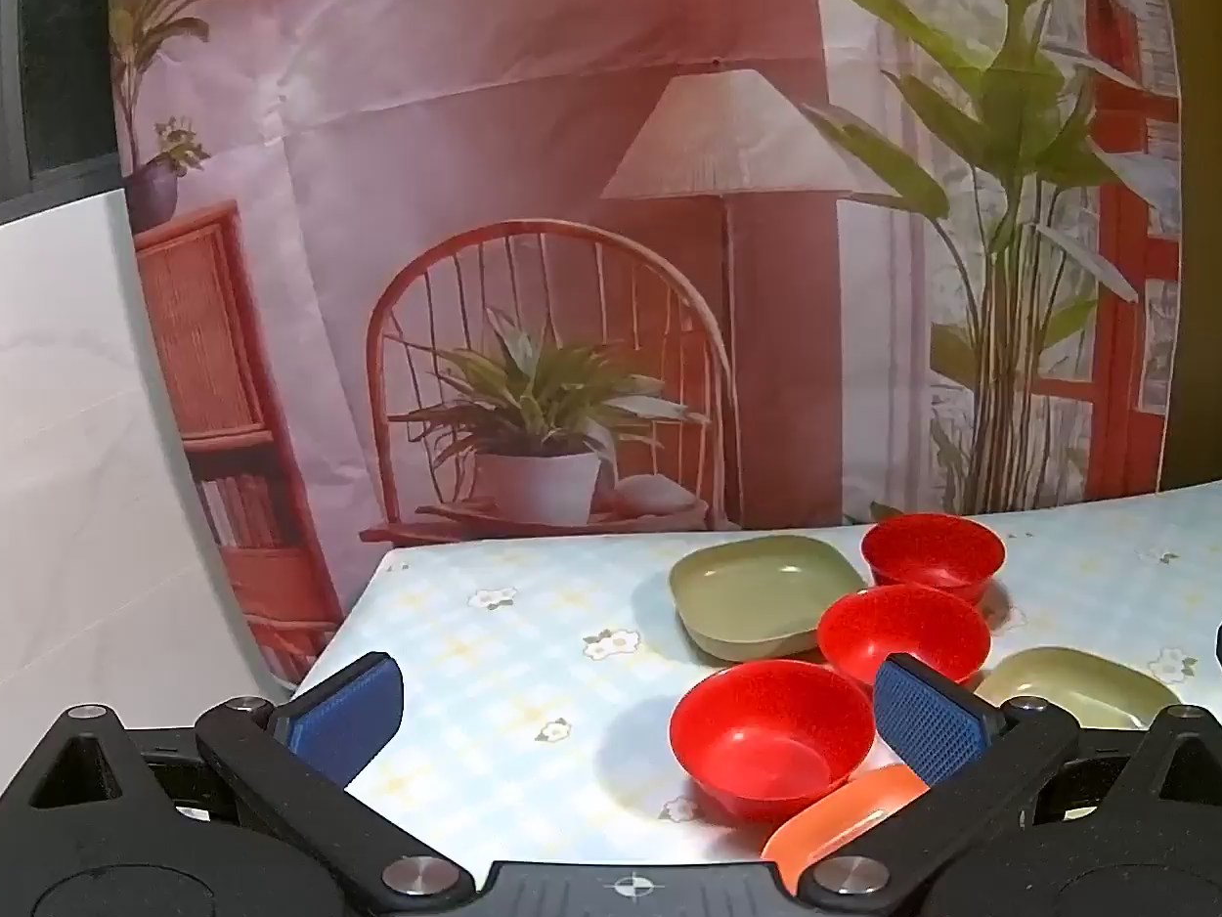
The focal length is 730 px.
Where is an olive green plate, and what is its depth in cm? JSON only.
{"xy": [749, 600], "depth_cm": 59.3}
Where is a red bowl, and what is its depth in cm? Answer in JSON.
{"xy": [765, 737], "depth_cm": 43.8}
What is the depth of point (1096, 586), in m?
0.53
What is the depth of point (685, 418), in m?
0.76
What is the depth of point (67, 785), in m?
0.07
